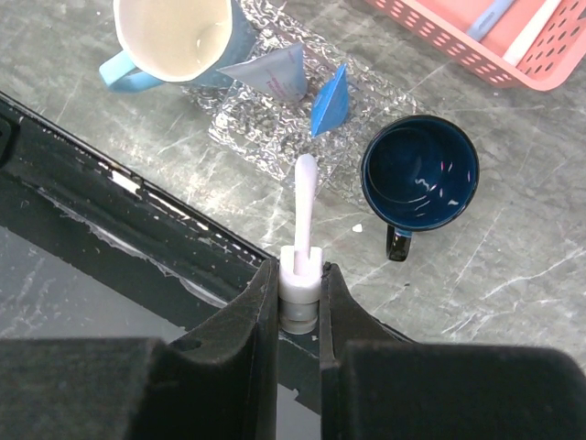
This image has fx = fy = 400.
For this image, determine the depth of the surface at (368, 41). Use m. 0.363 m
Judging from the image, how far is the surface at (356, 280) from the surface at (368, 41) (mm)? 234 mm
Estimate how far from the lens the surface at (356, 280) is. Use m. 0.414 m
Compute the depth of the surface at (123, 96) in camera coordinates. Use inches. 15.8 in
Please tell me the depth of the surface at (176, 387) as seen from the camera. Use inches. 1.7 in
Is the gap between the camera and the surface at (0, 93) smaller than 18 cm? no
